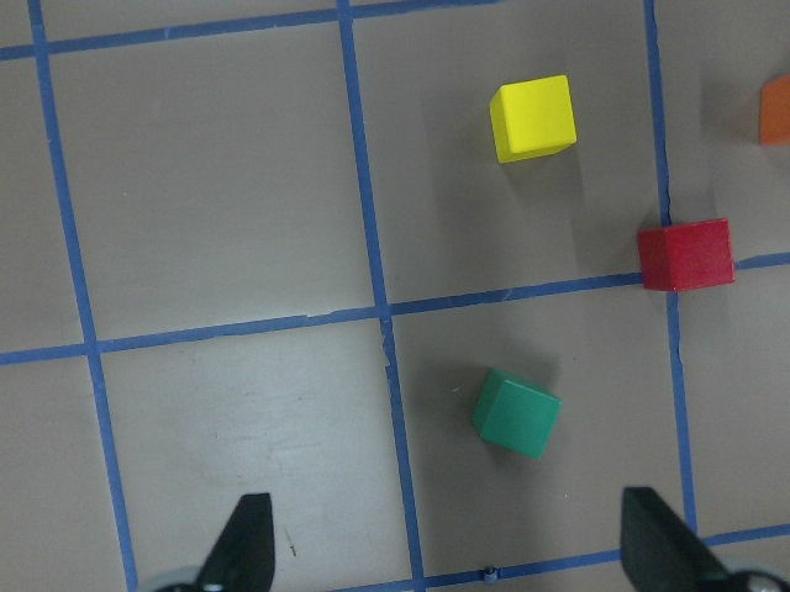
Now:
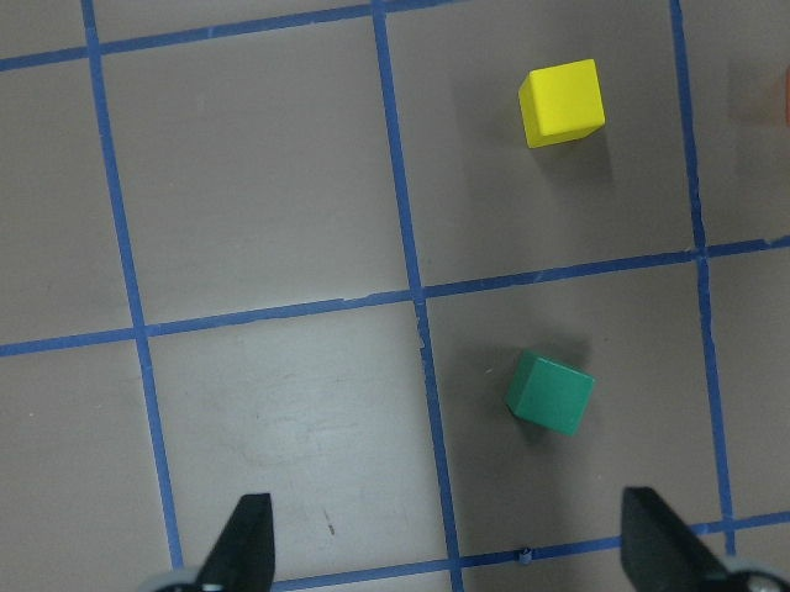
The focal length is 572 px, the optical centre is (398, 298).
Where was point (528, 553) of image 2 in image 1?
[494, 572]
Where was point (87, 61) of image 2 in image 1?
[33, 60]
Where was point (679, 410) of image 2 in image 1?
[646, 430]
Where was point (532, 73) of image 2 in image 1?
[503, 87]
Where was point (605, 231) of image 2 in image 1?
[575, 249]
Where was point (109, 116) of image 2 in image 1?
[58, 120]
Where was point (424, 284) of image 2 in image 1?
[389, 301]
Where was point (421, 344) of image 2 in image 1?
[386, 363]
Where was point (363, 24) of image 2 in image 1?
[329, 29]
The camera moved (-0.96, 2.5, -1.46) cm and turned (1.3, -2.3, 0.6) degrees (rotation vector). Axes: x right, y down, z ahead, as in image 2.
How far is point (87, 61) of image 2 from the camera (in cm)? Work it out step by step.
In image 1: (33, 60)
Lens distortion: small
With the camera's turn undone = (33, 60) rotated by (-1.3, 2.3, -0.6) degrees = (65, 84)
Parallax in y = 84 - 61 = 23 px
Pixels from centre = 84 - 298 = -214 px
Depth = (focal length · move down - pixels from centre · move ahead) / parallax = (572 · 2.5 - (-214) · (-1.46)) / 23 = (1430 - 312.44) / 23 = 1117.56 / 23 = 48.6 cm
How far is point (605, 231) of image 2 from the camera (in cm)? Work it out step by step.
In image 1: (575, 249)
Lens distortion: small
With the camera's turn undone = (575, 249) rotated by (-1.3, 2.3, -0.6) degrees = (600, 259)
Parallax in y = 259 - 231 = 28 px
Pixels from centre = 259 - 298 = -39 px
Depth = (focal length · move down - pixels from centre · move ahead) / parallax = (572 · 2.5 - (-39) · (-1.46)) / 28 = (1430 - 56.94) / 28 = 1373.06 / 28 = 49.0 cm
